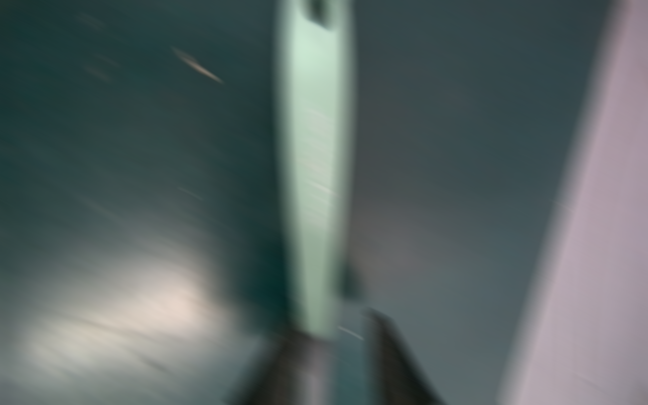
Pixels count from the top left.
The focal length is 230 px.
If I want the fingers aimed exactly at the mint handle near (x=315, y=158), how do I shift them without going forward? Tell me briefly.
You'd go 0.5 cm to the left and 6.8 cm up.
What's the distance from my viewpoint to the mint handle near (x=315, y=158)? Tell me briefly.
That's 6.6 cm.
